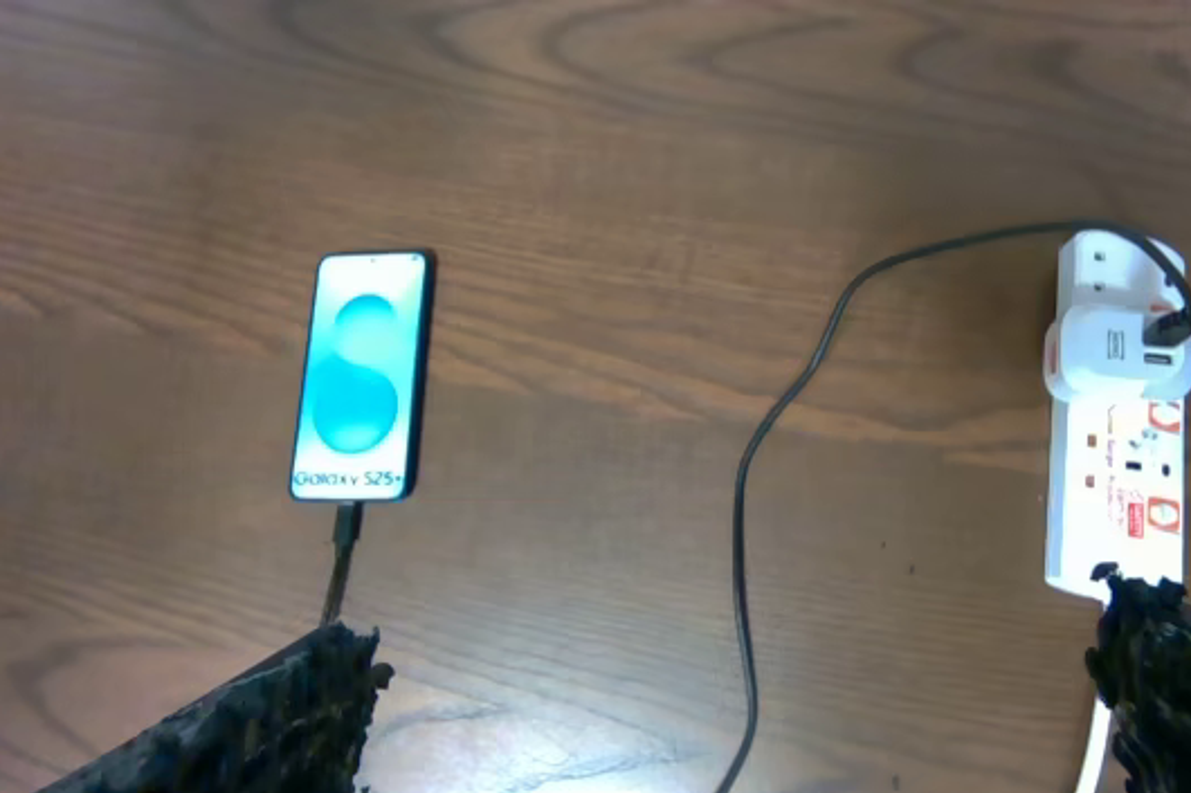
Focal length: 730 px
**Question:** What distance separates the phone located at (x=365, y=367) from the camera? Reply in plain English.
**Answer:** In camera coordinates, the phone located at (x=365, y=367) has a depth of 446 mm.

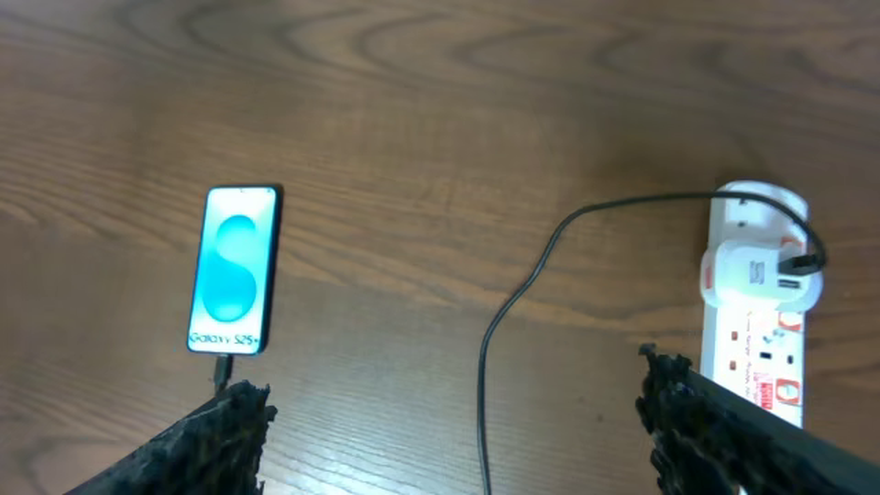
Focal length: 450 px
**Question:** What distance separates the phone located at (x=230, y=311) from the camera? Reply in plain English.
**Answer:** In camera coordinates, the phone located at (x=230, y=311) has a depth of 406 mm.

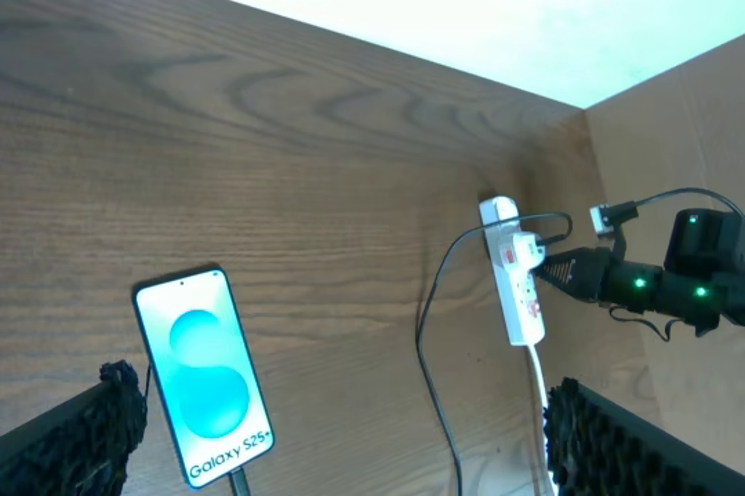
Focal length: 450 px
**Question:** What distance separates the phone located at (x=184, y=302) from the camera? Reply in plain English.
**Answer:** In camera coordinates, the phone located at (x=184, y=302) has a depth of 352 mm.

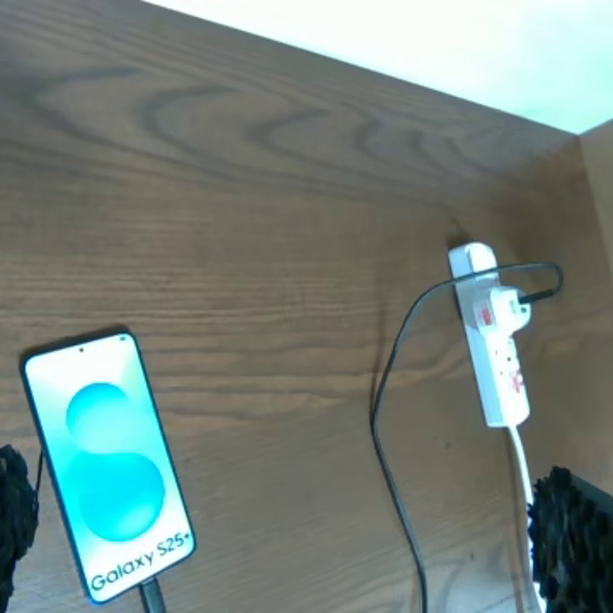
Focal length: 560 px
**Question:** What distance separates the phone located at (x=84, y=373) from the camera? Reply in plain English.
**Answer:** In camera coordinates, the phone located at (x=84, y=373) has a depth of 352 mm.

